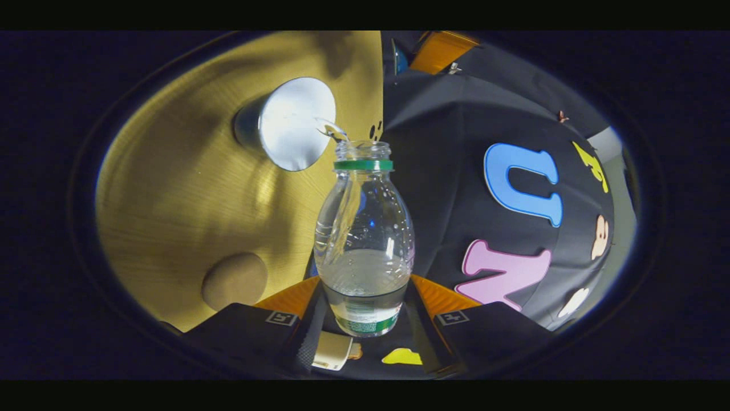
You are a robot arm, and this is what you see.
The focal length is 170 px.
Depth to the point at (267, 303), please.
84 millimetres from the camera.
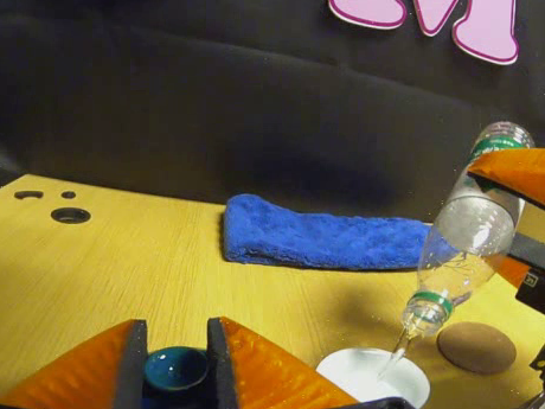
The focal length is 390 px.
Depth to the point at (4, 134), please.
479 millimetres from the camera.
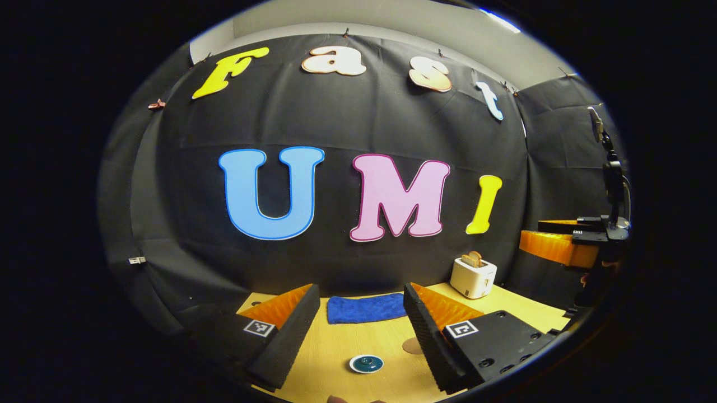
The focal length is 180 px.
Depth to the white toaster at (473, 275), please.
570 millimetres from the camera.
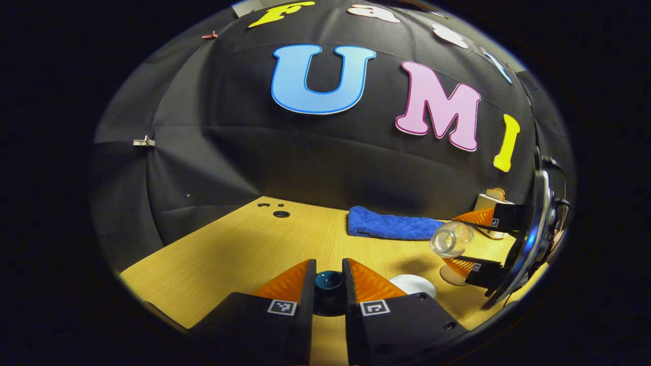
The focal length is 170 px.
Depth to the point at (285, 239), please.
352 millimetres from the camera.
